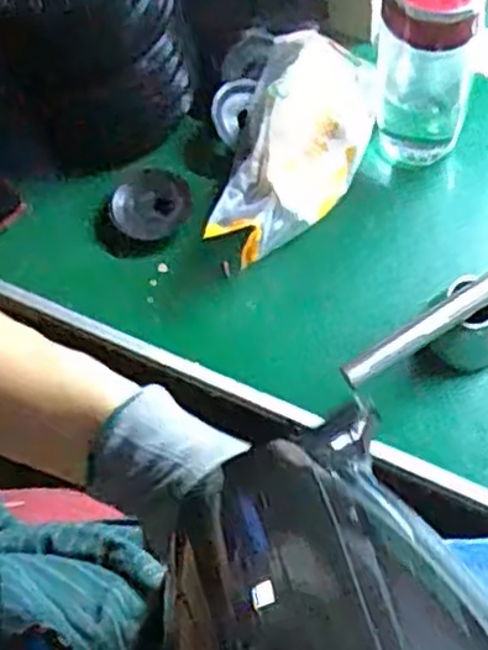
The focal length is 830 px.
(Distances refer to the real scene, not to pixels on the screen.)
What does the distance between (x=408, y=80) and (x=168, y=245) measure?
0.705 feet

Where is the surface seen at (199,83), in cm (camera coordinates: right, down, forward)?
(-3.4, -19.8, 69.3)

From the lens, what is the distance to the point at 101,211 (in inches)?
25.98

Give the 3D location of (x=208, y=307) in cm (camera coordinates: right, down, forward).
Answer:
(-2.5, -1.4, 64.0)

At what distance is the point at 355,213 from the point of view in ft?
2.089

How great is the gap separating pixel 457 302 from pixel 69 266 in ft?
0.983

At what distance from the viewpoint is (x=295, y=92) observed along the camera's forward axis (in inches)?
24.22

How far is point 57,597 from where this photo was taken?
0.494 metres

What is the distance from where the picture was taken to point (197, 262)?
64.0cm

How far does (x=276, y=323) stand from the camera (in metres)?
0.638

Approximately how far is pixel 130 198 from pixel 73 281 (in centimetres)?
7.6

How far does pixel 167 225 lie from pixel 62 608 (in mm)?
289

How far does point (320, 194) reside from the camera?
2.039ft

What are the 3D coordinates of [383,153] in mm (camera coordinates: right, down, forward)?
(113, -137, 659)

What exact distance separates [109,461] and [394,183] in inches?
15.20

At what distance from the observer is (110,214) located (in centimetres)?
65.3

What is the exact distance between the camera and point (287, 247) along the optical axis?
632 mm

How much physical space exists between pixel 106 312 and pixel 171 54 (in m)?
0.199
